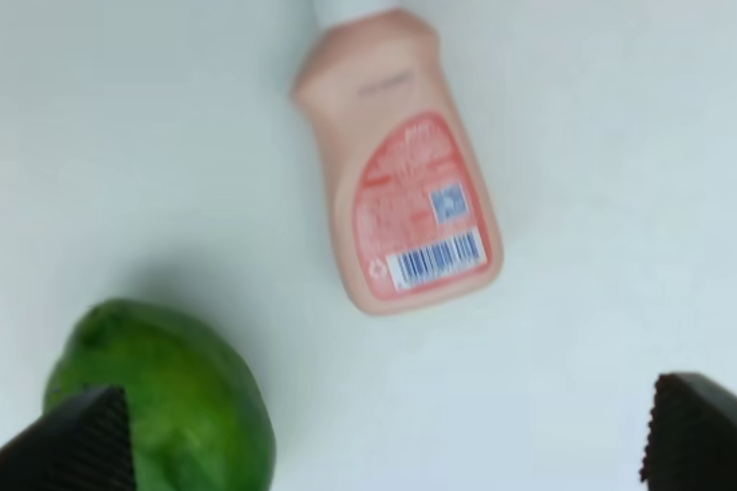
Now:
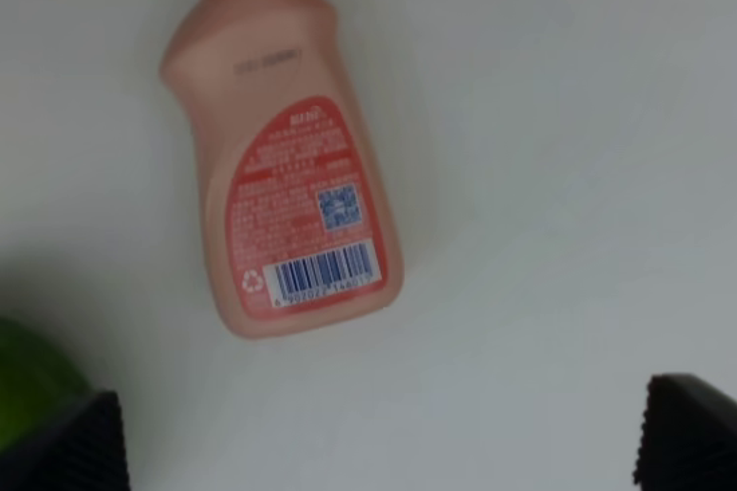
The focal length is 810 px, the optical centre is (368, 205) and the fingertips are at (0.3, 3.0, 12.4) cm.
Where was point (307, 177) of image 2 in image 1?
[420, 180]
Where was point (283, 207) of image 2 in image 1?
[401, 206]
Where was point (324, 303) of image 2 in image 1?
[439, 284]
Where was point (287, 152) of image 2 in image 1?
[403, 159]
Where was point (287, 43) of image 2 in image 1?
[399, 68]
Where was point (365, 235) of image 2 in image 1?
[471, 225]
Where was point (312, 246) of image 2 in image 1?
[427, 237]
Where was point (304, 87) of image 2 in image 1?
[415, 104]
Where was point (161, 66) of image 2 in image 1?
[291, 92]
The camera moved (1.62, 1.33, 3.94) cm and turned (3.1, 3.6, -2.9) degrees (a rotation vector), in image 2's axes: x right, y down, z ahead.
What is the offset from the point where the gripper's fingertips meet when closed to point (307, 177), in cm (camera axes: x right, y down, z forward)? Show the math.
Same point in image 1: (420, 180)
Lens distortion: small
With the camera's turn undone = (420, 180) rotated by (-3.1, -3.6, 2.9) degrees = (369, 225)
Disparity in x = 369 − 307 = 62 px
Pixels from centre = 369 − 368 = 1 px
Depth = (focal length × move right − pixels from centre × move ahead) ÷ disparity = (810 × 1.62 − 1 × 3.94) ÷ 62 = (1312.2 − 3.94) ÷ 62 = 1308.26 ÷ 62 = 21.1 cm
Right of the camera = (x − centre x) × depth ÷ focal length = (307 − 368) × 21.1 ÷ 810 = -1.6 cm
Down from the camera = (y − centre y) × depth ÷ focal length = (177 − 205) × 21.1 ÷ 810 = -0.7 cm
Offset = (right, down, depth) − fingertips = (-1.6, -0.7, 21.1) − (0.3, 3.0, 12.4) = (-1.9, -3.7, 8.7) cm
Would the fingertips close on that exact spot? no
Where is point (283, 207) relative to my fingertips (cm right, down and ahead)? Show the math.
Same point in image 1: (401, 206)
Lens distortion: small
With the camera's turn undone = (401, 206) rotated by (-3.1, -3.6, 2.9) degrees = (349, 250)
Disparity in x = 349 − 283 = 66 px
Pixels from centre = 349 − 368 = -19 px
Depth = (focal length × move right − pixels from centre × move ahead) ÷ disparity = (810 × 1.62 − (-19) × 3.94) ÷ 66 = (1312.2 − (-74.86)) ÷ 66 = 1387.06 ÷ 66 = 21.0 cm
Right of the camera = (x − centre x) × depth ÷ focal length = (283 − 368) × 21.0 ÷ 810 = -2.2 cm
Down from the camera = (y − centre y) × depth ÷ focal length = (207 − 205) × 21.0 ÷ 810 = 0.1 cm
Offset = (right, down, depth) − fingertips = (-2.2, 0.1, 21.0) − (0.3, 3.0, 12.4) = (-2.5, -2.9, 8.6) cm
Would the fingertips close on that exact spot? no
